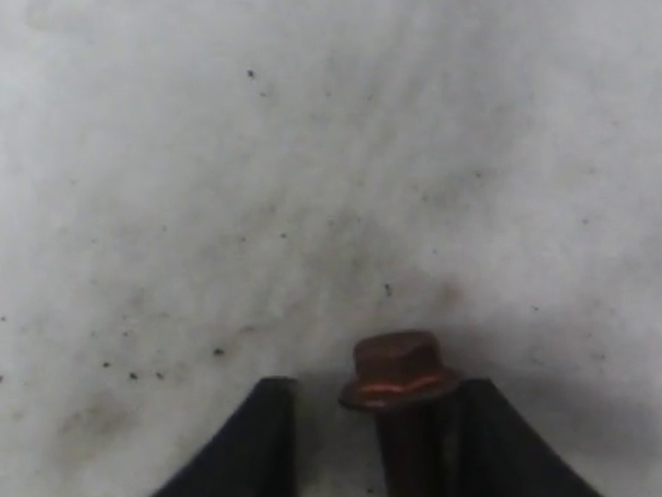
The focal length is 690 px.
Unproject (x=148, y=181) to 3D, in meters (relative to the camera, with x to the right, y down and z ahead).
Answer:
(-0.032, -0.012, 0.125)

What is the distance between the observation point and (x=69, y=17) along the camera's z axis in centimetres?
12.6

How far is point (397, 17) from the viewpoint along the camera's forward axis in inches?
4.78

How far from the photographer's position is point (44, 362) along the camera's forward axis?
127 mm

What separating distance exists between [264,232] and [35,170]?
0.042m

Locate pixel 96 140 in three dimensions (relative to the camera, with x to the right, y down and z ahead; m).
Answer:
(-0.042, -0.019, 0.126)

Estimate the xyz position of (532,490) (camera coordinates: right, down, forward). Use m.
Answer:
(0.023, 0.028, 0.081)

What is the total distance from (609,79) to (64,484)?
0.389 feet

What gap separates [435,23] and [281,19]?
27 mm

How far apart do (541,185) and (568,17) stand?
29mm

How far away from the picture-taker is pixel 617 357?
119mm

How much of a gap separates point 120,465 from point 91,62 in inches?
2.81

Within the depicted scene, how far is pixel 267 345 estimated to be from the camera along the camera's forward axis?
124 millimetres

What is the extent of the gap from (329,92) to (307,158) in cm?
1.2

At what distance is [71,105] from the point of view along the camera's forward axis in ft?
0.414

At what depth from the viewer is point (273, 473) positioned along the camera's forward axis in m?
0.092

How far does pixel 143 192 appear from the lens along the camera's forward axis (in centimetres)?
12.5

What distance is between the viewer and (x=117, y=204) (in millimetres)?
126
